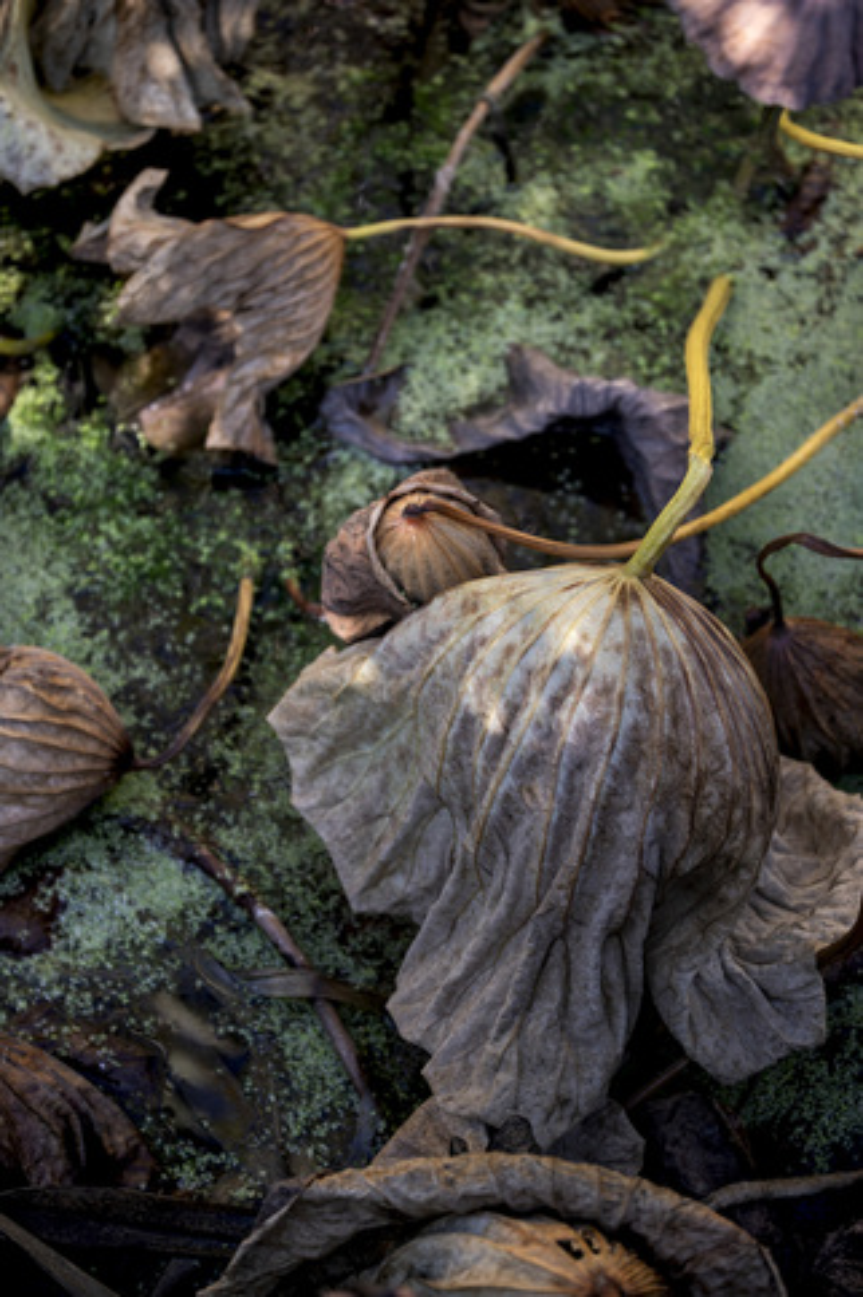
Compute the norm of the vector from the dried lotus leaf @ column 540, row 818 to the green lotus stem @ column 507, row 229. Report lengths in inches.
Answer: 13.8
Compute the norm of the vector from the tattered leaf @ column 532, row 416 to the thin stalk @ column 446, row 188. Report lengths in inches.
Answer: 5.4
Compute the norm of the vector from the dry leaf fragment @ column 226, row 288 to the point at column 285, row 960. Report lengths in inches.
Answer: 12.3
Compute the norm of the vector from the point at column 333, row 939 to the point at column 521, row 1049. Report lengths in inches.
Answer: 4.6
